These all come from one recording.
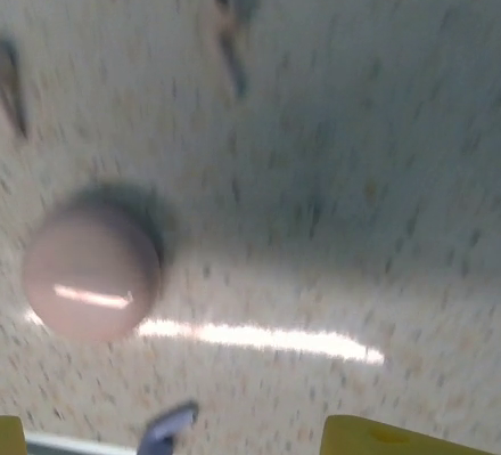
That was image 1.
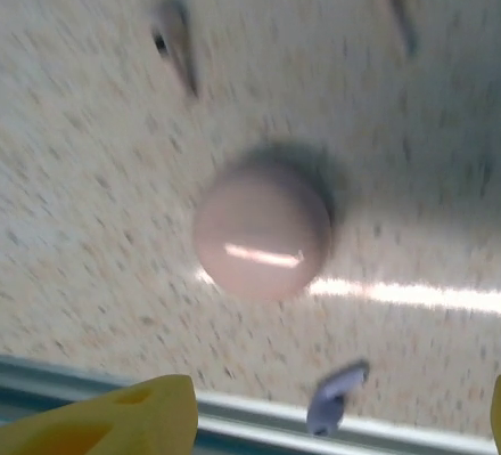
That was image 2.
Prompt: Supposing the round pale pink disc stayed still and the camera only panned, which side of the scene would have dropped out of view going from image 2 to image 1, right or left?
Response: left

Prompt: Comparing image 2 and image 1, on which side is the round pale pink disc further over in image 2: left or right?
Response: right

